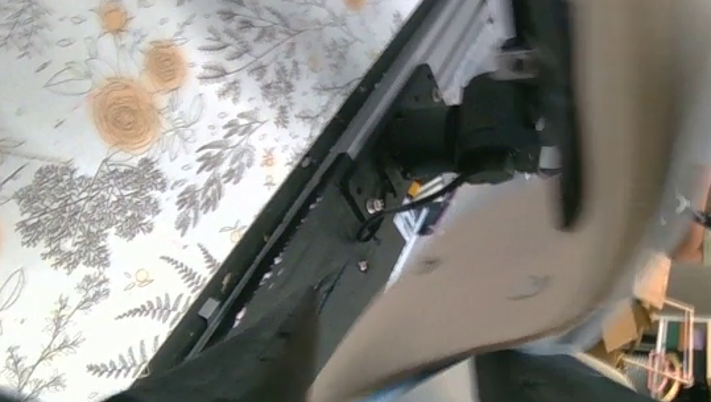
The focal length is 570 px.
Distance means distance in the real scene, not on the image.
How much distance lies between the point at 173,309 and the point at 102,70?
142 millimetres

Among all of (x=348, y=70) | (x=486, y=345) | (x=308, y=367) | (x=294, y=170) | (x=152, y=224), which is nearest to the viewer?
(x=486, y=345)

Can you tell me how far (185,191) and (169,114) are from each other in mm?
48

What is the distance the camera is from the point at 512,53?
0.206 meters

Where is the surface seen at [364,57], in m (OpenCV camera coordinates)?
(0.009, -0.130, 0.522)

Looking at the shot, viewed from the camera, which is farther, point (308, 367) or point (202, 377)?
point (308, 367)

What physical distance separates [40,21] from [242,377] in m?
0.278

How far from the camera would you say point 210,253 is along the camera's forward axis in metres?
0.371

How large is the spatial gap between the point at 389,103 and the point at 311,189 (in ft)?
0.451

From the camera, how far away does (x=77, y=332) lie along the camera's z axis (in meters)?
0.300

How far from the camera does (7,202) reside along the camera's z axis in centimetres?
27.9

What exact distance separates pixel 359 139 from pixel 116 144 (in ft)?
0.734

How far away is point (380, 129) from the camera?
20.53 inches

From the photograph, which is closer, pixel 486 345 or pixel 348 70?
pixel 486 345

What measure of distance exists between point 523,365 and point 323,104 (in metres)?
0.399

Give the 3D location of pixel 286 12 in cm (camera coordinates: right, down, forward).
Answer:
(-5.1, -14.3, 44.4)

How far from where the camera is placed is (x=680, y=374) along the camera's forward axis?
360.5 cm

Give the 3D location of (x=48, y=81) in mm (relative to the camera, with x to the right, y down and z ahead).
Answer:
(-154, -60, 299)

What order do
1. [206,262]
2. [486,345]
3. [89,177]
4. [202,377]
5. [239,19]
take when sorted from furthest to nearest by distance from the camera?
[239,19]
[206,262]
[89,177]
[486,345]
[202,377]

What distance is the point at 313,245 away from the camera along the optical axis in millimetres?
448

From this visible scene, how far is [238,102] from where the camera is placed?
39.9cm

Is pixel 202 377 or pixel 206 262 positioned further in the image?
pixel 206 262

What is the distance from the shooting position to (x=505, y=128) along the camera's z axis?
0.449 metres
